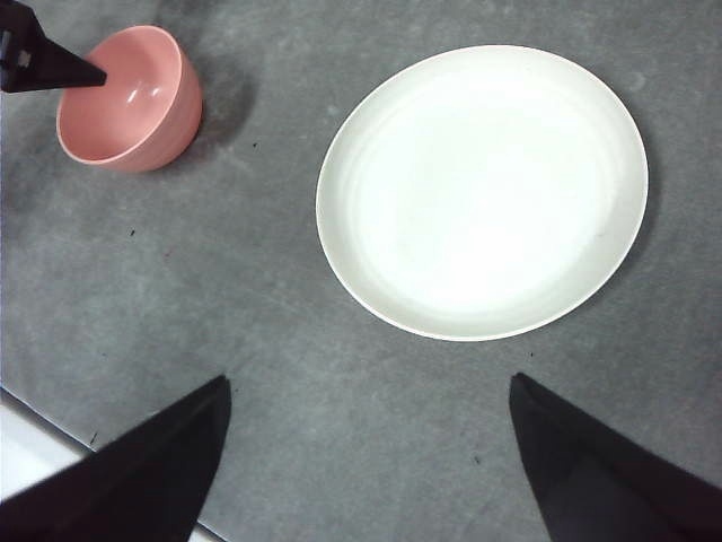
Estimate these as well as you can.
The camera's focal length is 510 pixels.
What's the actual width across the plate at pixel (484,192)? (in centimetres) Roughly is fine.
around 20 centimetres
What distance is the plate at pixel (484,192) from the camera at? (in centimetres) Roughly is fine.
around 34 centimetres
